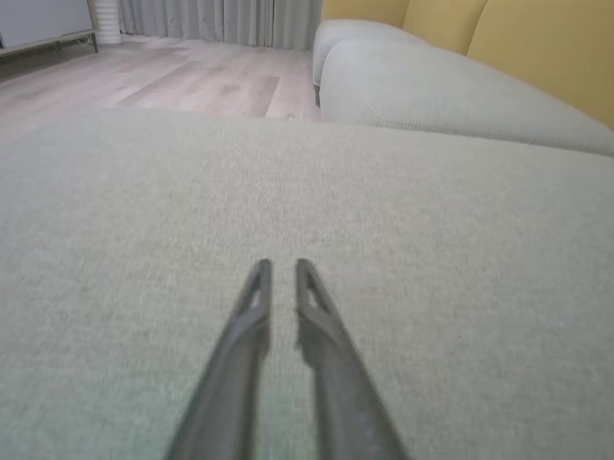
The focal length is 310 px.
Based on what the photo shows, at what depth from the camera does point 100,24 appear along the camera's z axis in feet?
8.016

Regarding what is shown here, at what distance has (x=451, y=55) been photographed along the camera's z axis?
110.2 cm

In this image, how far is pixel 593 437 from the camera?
0.124 m

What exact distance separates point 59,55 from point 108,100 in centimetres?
130.8

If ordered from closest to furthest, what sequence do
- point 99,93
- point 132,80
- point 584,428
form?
point 584,428 < point 99,93 < point 132,80

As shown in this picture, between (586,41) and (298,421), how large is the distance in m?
1.149

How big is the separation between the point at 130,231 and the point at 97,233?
0.020m

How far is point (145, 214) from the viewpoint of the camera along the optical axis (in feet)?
0.636

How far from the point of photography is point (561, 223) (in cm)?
23.3

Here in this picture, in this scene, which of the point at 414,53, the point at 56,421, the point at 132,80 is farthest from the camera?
the point at 132,80

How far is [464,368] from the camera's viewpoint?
140 mm

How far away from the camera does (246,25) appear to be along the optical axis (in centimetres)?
316.7

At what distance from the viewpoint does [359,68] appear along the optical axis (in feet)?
2.842

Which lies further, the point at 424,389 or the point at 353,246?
the point at 353,246

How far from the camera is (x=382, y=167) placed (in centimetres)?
27.8

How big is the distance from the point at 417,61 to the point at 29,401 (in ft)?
3.333

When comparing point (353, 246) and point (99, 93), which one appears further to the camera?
point (99, 93)

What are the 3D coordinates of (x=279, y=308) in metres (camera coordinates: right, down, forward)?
(-0.013, 0.038, 0.150)

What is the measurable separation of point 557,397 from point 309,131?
0.951ft

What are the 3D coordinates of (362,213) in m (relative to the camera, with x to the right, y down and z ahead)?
(0.037, -0.011, 0.217)

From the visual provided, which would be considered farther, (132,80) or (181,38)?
(181,38)

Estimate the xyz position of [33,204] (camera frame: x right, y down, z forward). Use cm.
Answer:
(-18.4, -1.8, 19.4)

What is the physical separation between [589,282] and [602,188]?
160 mm
